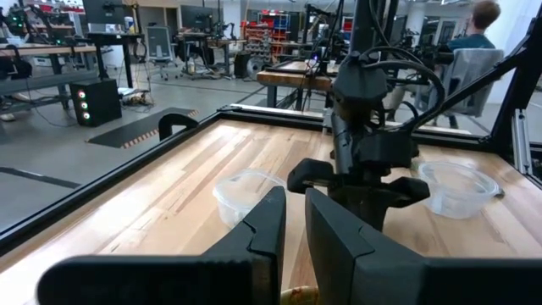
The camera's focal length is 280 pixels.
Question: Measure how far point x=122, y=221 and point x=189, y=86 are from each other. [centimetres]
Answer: 483.4 centimetres

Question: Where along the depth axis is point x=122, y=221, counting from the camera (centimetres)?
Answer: 37.8 centimetres

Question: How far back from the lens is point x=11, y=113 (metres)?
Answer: 3.316 metres

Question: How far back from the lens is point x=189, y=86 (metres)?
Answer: 4.855 metres

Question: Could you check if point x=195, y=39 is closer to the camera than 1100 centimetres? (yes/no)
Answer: yes

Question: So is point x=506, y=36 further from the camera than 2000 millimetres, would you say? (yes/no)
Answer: yes

